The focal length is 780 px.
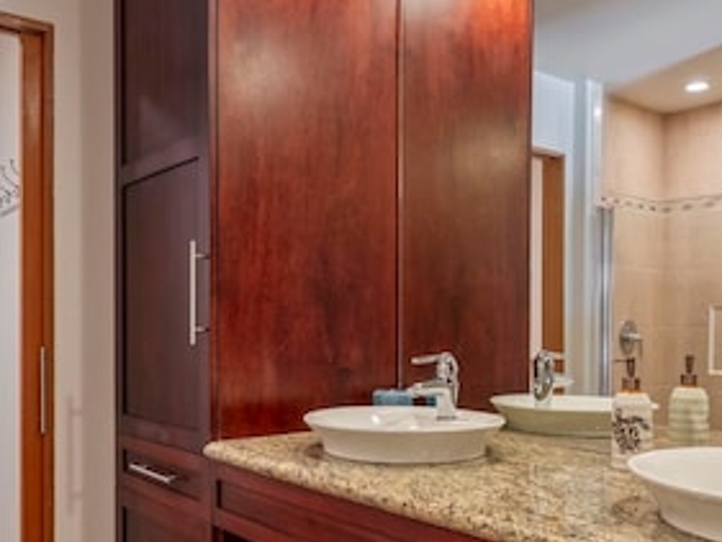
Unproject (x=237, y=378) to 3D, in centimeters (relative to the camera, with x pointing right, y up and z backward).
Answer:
(-29, -26, -182)

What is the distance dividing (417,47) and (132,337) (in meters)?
1.12

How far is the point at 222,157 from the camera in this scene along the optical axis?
184 cm

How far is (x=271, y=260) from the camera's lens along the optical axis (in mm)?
1899

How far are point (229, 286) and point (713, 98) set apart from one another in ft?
3.55

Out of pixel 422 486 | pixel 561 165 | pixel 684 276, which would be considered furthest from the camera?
pixel 561 165

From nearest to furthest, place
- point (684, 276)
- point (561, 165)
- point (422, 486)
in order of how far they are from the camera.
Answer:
point (422, 486) → point (684, 276) → point (561, 165)

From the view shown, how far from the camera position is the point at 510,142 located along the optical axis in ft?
6.80

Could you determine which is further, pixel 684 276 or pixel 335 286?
pixel 335 286

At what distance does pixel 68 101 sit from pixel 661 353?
169 centimetres

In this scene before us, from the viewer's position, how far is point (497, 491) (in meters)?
1.24

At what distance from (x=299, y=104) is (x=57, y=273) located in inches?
32.4

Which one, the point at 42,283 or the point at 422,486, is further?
the point at 42,283

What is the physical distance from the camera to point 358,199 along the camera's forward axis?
207 cm

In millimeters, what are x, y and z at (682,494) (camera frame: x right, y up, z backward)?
(387, -272, -938)

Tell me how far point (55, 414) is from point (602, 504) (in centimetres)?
155

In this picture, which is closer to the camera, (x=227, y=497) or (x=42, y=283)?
(x=227, y=497)

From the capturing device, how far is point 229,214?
1.84m

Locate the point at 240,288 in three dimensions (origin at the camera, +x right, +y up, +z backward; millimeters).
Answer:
(-287, -47, -1839)

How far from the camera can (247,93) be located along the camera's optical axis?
6.22ft

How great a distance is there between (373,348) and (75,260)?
34.7 inches

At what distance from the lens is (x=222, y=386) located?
1.79 metres

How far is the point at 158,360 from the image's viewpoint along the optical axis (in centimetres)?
201
